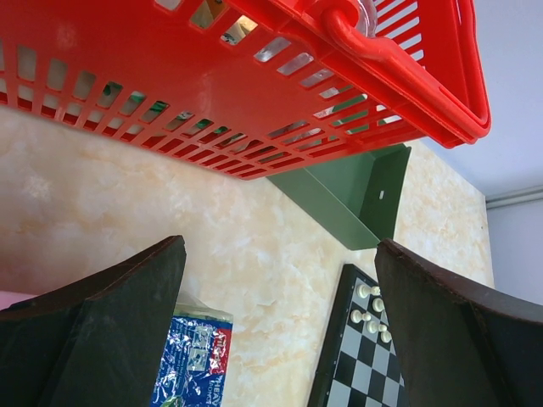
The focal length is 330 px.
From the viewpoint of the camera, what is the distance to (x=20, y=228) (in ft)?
0.796

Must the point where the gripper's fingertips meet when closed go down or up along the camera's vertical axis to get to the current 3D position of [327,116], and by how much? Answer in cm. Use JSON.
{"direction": "up", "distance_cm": 7.7}

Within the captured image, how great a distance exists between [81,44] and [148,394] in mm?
167

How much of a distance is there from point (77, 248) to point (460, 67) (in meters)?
0.316

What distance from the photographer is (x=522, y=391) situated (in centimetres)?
6.2

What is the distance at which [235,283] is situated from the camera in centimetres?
34.6

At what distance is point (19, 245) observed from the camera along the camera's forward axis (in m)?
0.240

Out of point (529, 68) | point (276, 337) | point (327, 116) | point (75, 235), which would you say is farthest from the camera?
point (529, 68)

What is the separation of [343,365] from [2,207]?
14.65 inches

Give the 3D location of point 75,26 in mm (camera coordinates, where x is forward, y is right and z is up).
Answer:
(156, -95, 84)

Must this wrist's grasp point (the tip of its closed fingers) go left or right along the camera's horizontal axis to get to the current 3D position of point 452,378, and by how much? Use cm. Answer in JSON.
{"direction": "right", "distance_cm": 4.3}

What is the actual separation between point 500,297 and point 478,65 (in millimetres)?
199

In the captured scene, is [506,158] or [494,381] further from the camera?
[506,158]

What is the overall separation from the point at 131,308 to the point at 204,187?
0.256 metres

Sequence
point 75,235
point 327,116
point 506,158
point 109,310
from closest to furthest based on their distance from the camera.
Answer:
1. point 109,310
2. point 327,116
3. point 75,235
4. point 506,158

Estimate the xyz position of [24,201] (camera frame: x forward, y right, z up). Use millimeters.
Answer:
(247, -190, 2)

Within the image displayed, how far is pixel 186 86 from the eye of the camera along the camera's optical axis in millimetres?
196

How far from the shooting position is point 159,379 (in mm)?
211

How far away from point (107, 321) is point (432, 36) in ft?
0.912

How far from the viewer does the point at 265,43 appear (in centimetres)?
15.3

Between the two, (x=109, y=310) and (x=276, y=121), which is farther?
(x=276, y=121)

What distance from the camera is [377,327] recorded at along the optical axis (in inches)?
17.47

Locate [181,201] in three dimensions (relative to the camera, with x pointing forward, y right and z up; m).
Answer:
(0.327, -0.093, 0.003)

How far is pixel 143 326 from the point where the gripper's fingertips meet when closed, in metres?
0.065

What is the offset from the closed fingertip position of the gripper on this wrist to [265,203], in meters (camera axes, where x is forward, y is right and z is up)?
(0.245, -0.014, 0.019)

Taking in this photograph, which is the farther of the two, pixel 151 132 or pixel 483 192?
pixel 483 192

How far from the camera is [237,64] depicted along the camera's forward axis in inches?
6.73
